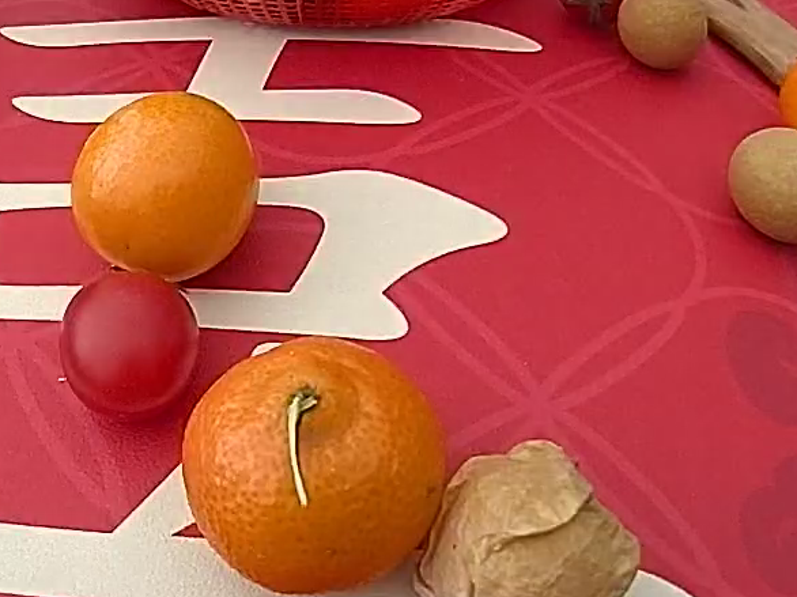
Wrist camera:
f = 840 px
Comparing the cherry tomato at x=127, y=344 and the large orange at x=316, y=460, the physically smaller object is the cherry tomato.
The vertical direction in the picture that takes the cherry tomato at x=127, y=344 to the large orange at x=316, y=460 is down.
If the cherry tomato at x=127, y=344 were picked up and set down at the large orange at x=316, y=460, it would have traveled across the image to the right.
